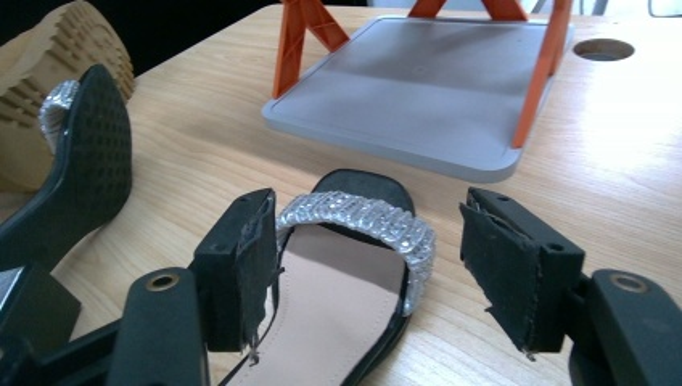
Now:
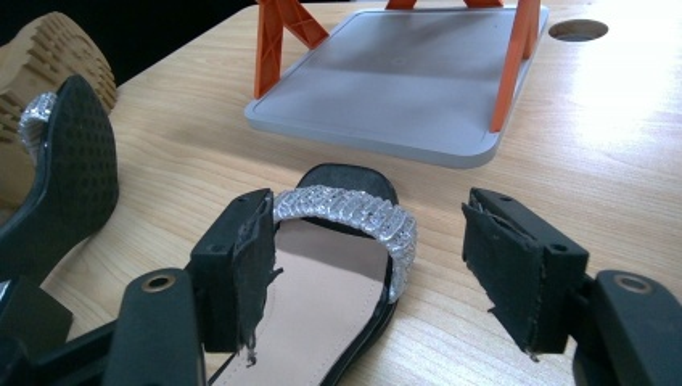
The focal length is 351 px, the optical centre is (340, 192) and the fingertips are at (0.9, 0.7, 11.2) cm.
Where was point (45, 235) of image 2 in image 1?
[59, 223]
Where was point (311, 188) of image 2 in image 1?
[330, 194]
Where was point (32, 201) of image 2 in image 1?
[49, 188]
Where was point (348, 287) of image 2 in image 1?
[363, 296]
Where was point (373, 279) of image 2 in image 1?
[389, 290]
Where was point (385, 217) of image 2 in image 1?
[405, 229]
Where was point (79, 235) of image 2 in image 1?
[91, 224]
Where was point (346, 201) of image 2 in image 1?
[366, 210]
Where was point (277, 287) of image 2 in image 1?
[290, 291]
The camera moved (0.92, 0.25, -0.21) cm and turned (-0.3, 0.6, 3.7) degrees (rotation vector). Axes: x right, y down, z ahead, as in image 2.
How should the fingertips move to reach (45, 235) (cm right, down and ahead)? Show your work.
In image 1: (59, 223)
Lens distortion: small
Corrected for the turn = (59, 223) rotated by (0.3, -0.6, -3.7) degrees = (56, 240)
Shift in x = 56 − 45 = 11 px
Pixels from centre = 56 − 340 = -284 px
Depth = (focal length × move right − pixels from centre × move ahead) ÷ shift = (351 × 0.92 − (-284) × (-0.21)) ÷ 11 = (322.92 − 59.64) ÷ 11 = 263.28 ÷ 11 = 23.9 cm
Right of the camera ≈ -20.3 cm
Down from the camera ≈ 3.0 cm
From the fingertips = (right, down, depth) − fingertips = (-20.3, 3.0, 23.9) − (0.9, 0.7, 11.2) = (-21.2, 2.3, 12.7) cm
Between the fingers? no
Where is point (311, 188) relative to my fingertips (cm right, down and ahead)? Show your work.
In image 1: (330, 194)
Lens distortion: small
Corrected for the turn = (330, 194) rotated by (0.3, -0.6, -3.7) degrees = (326, 193)
Shift in x = 326 − 311 = 15 px
Pixels from centre = 326 − 340 = -14 px
Depth = (focal length × move right − pixels from centre × move ahead) ÷ shift = (351 × 0.92 − (-14) × (-0.21)) ÷ 15 = (322.92 − 2.94) ÷ 15 = 319.98 ÷ 15 = 21.3 cm
Right of the camera = (x − centre x) × depth ÷ focal length = (311 − 340) × 21.3 ÷ 351 = -1.8 cm
Down from the camera = (y − centre y) × depth ÷ focal length = (188 − 192) × 21.3 ÷ 351 = -0.2 cm
From the fingertips = (right, down, depth) − fingertips = (-1.8, -0.2, 21.3) − (0.9, 0.7, 11.2) = (-2.7, -0.9, 10.1) cm
Between the fingers? no
